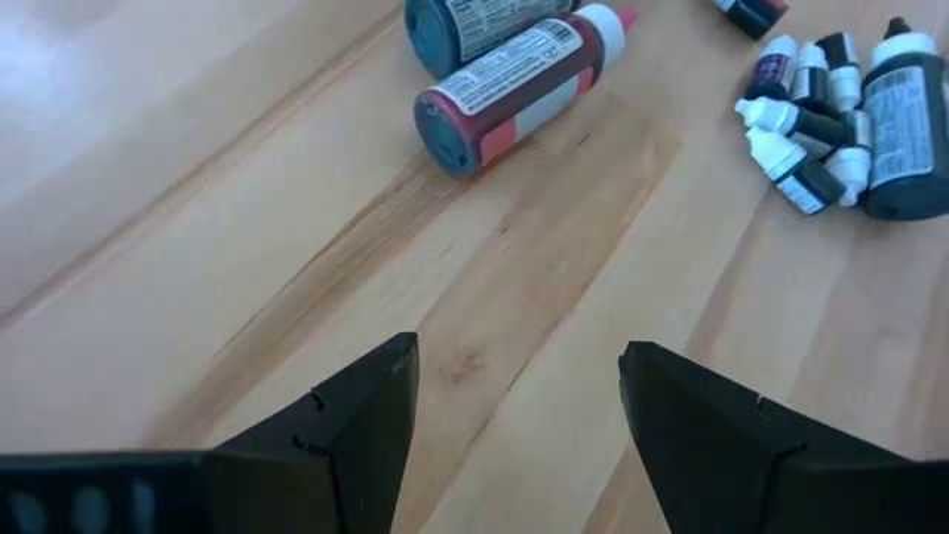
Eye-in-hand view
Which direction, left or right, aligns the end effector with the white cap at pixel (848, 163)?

Right.

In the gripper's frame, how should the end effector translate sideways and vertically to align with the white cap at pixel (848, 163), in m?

0.160 metres right and 0.027 metres up.

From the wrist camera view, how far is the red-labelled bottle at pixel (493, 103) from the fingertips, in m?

0.099 metres.

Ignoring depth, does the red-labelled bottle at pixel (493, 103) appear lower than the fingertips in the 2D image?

No.

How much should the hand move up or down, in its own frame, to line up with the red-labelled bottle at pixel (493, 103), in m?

0.053 metres up.

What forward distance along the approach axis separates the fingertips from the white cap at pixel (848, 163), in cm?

12.7 centimetres.

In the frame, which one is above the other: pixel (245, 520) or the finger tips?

The finger tips.

